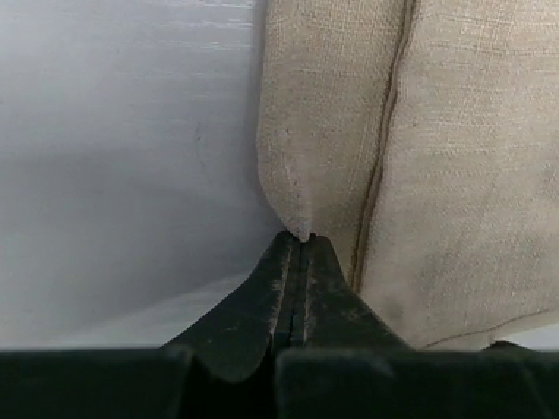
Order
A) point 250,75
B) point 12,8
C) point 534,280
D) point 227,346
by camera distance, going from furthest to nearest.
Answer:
point 534,280 → point 250,75 → point 12,8 → point 227,346

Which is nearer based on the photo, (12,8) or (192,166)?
(12,8)

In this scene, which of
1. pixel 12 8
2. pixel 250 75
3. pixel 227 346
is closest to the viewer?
pixel 227 346

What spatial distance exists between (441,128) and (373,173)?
0.071 ft

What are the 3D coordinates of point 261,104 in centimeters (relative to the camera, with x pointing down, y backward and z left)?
(-2.3, -12.8, 0.4)

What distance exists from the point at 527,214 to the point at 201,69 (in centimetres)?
11.7

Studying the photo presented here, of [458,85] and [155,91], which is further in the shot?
[458,85]

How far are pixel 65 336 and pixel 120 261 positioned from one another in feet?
0.075

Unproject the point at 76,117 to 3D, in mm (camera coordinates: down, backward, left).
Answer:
(-18, -115, 40)

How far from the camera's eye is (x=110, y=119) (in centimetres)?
11.8

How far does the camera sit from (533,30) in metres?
0.143

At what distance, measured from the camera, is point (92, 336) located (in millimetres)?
143

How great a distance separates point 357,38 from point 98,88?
5.7 centimetres

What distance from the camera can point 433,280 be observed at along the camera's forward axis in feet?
0.587

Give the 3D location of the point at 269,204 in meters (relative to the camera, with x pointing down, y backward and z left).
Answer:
(-0.001, -0.142, 0.002)

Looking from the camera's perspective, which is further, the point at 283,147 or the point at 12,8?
the point at 283,147

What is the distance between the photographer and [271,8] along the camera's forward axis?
11.7 centimetres

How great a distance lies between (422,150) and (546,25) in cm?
4.6

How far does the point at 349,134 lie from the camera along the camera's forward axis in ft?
0.461

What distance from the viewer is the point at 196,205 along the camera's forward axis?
0.136m

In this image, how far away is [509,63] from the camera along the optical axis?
146 millimetres

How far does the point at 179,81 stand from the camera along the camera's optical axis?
11.9 cm

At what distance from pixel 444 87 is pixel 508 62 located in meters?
0.020
